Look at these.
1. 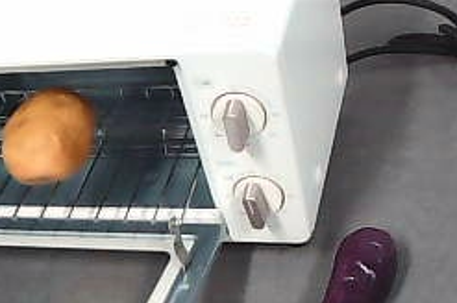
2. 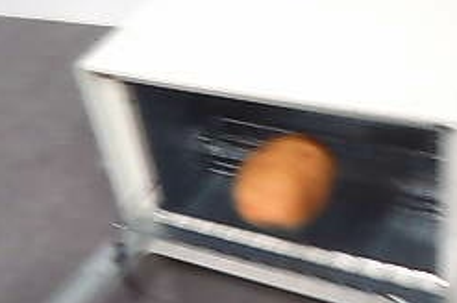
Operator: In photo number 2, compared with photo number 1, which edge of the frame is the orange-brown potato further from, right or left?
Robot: left
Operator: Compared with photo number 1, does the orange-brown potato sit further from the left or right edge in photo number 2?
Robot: left
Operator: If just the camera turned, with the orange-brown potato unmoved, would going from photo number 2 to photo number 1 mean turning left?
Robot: no
